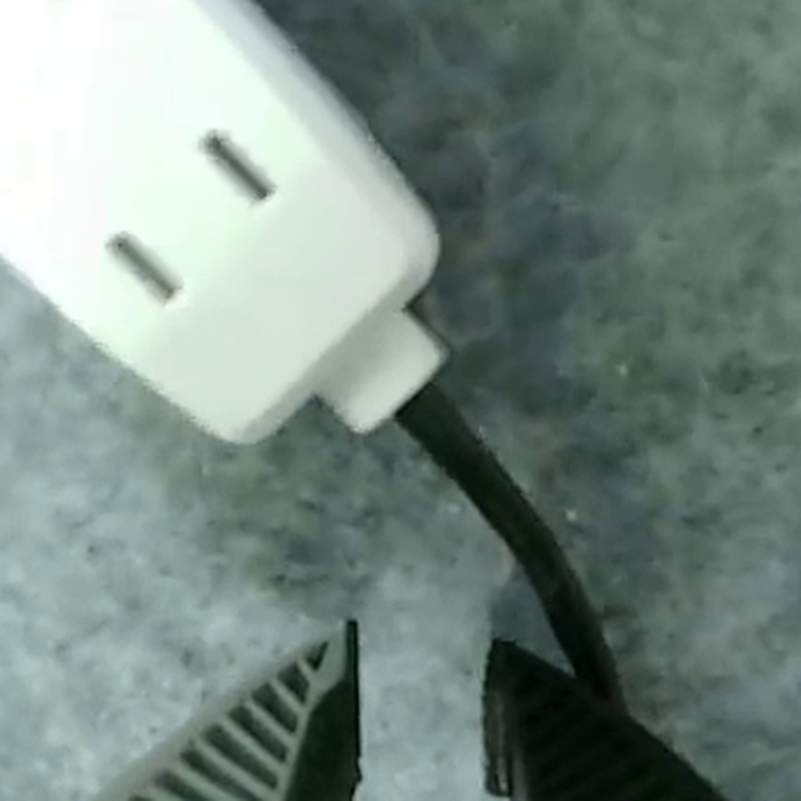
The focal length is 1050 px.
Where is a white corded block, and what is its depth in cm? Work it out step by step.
Position in the image: (91, 93)
Endpoints: (42, 290), (280, 35)
Size in the image = sqrt((280 - 42)^2 + (290 - 35)^2) = 349 px
Real size: about 2.8 cm
Distance = focal length * real size / size in the image = 1050 * 2.8 / 349 = 8.4 cm
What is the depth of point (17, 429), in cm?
10.7
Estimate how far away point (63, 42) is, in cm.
7.9
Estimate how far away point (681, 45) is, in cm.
9.5
